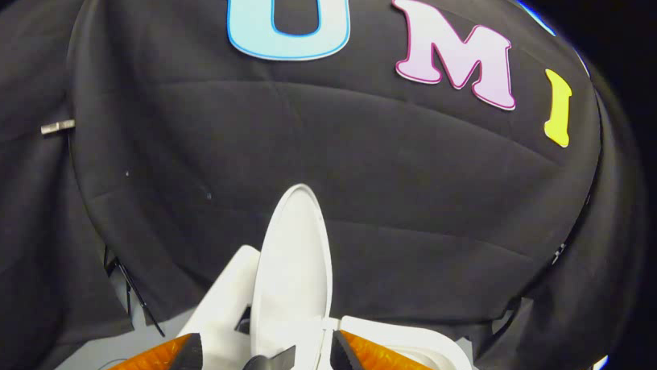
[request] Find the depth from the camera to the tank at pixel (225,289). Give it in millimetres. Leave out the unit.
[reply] 411
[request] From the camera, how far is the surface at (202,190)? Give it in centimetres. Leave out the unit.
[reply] 71.7
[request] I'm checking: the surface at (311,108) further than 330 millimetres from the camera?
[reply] yes
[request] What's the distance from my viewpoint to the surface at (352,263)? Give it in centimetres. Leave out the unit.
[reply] 81.5
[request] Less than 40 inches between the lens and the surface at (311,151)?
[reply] yes
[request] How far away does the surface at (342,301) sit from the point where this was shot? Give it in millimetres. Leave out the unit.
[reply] 888
